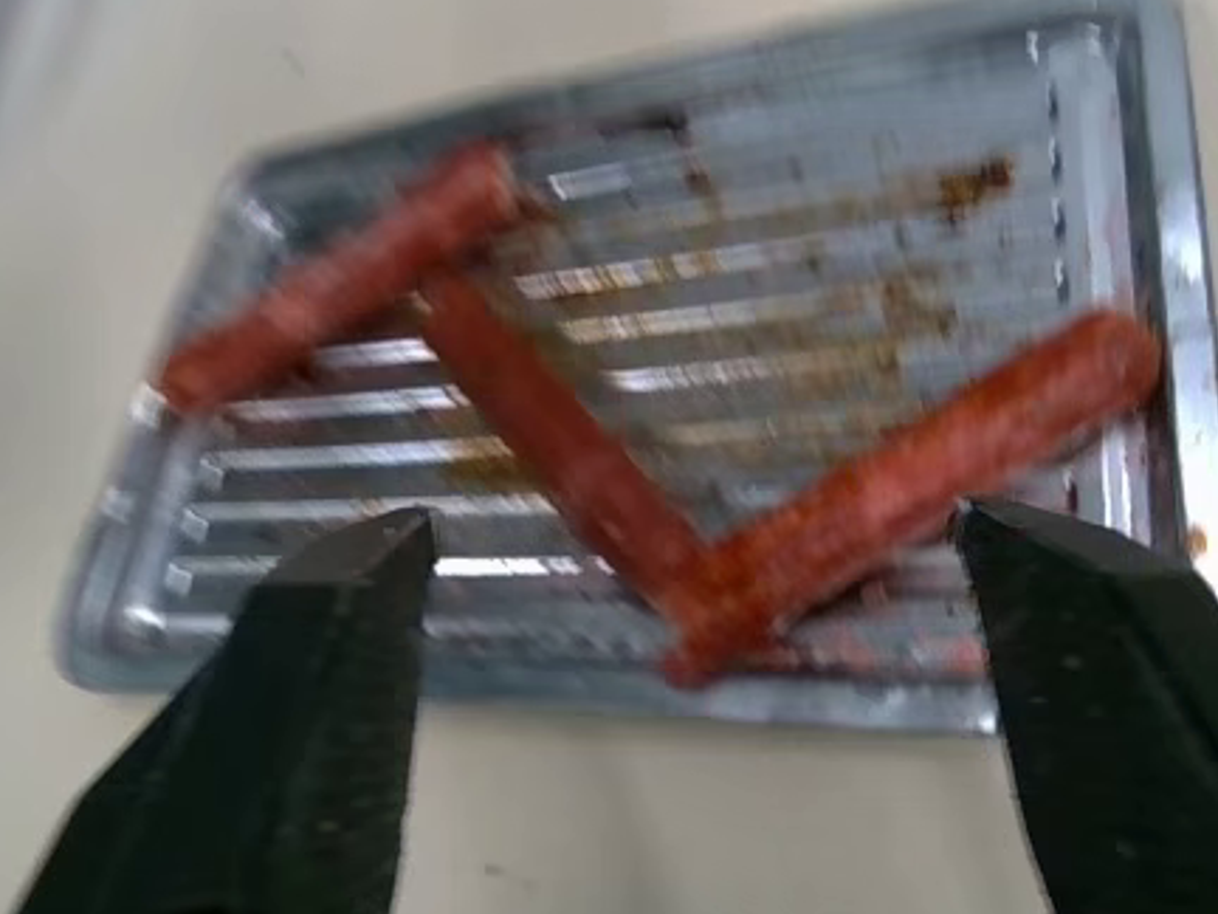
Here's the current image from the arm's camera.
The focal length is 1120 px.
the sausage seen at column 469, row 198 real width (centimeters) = 1.9
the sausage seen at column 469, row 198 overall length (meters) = 0.095
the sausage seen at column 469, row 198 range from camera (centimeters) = 25.0
